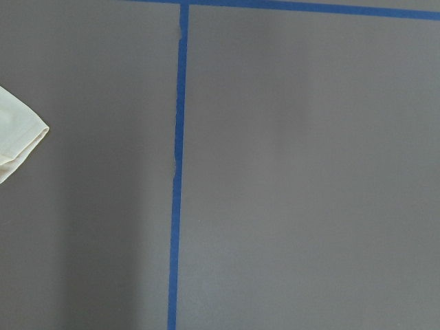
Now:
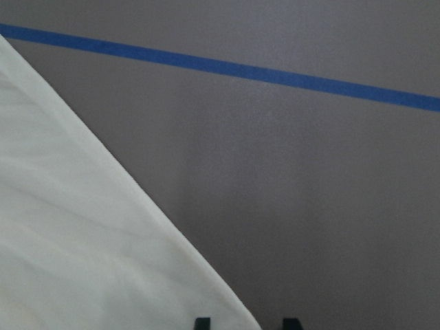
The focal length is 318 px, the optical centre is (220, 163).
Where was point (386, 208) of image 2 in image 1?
[100, 58]
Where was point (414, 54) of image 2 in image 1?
out of view
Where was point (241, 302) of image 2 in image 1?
[36, 111]
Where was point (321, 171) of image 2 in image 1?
[67, 44]
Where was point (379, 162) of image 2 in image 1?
[96, 34]
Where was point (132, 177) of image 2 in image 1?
out of view
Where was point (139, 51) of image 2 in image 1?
out of view
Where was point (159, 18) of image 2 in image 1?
out of view
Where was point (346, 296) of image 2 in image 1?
[83, 102]
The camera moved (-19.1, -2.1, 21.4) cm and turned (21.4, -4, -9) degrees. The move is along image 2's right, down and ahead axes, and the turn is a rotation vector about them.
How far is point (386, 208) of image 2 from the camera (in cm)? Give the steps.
Same point in image 1: (100, 58)
Lens distortion: small
With the camera's turn undone = (100, 58) rotated by (-21.4, 4, 9) degrees = (138, 167)
Shift in x = 138 - 386 = -248 px
Pixels from centre = 138 - 220 = -82 px
Depth = (focal length * move right - pixels from centre * move ahead) / shift = (318 * (-19.1) - (-82) * 21.4) / (-248) = (-6073.8 - (-1754.8)) / (-248) = -4319 / (-248) = 17.4 cm
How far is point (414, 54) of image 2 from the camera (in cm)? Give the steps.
Same point in image 1: out of view, so can't triangulate
Depth by eye ~ 20.8 cm
